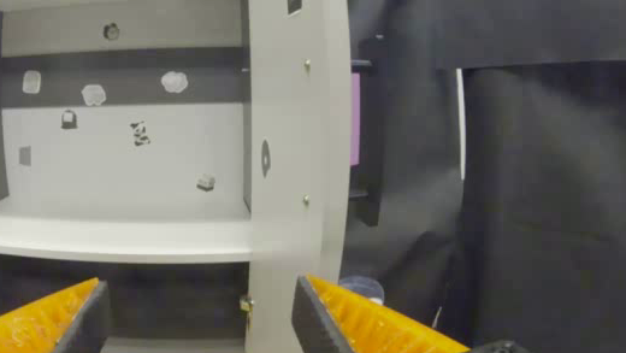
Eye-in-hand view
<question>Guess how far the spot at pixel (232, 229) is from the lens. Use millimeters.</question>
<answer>606 mm</answer>
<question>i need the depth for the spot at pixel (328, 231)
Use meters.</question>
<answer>0.236 m</answer>
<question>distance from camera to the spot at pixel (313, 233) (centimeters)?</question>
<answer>25.2 cm</answer>
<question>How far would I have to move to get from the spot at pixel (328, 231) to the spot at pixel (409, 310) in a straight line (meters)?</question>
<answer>1.219 m</answer>
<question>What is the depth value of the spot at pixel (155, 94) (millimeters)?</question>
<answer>685 mm</answer>
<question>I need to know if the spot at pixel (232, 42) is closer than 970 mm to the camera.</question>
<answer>yes</answer>
